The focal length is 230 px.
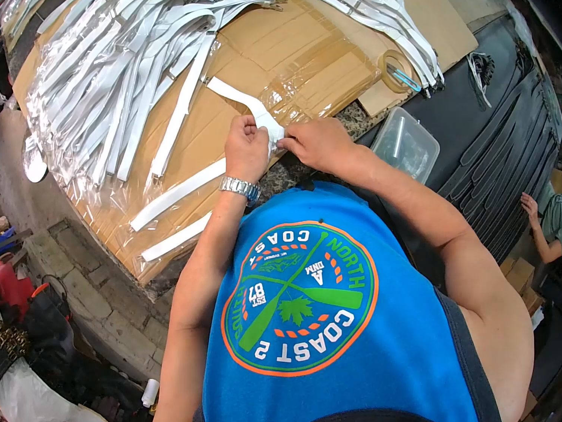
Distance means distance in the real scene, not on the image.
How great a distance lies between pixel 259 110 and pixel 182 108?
0.540 feet

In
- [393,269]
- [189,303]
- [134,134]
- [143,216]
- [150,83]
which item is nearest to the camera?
[393,269]

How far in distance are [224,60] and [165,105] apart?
153mm

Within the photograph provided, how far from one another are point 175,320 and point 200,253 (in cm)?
11.0

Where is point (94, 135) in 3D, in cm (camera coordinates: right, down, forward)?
(-40.4, -17.8, 36.6)

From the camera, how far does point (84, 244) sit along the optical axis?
1.198 metres

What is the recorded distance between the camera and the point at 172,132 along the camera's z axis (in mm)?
413

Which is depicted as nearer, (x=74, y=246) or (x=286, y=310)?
(x=286, y=310)

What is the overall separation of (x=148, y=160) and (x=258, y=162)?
27.5 centimetres

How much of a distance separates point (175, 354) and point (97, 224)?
1.436ft

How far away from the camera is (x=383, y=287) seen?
192 mm

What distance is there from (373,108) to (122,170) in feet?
1.829

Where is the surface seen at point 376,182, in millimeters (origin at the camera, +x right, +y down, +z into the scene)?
(136, -42, 308)

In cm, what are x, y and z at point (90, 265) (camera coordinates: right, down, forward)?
(-129.3, 35.5, 114.4)

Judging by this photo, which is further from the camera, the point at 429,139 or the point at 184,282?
the point at 429,139

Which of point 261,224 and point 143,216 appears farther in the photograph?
point 143,216

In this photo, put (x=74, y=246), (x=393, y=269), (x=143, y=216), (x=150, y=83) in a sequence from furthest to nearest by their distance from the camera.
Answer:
(x=74, y=246), (x=143, y=216), (x=150, y=83), (x=393, y=269)

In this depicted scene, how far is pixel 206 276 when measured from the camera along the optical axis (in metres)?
0.305

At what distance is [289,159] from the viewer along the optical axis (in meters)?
0.473

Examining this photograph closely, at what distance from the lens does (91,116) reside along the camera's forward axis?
1.114ft

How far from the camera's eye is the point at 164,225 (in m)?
0.472

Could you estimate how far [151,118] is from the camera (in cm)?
40.5

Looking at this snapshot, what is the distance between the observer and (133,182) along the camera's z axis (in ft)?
1.457
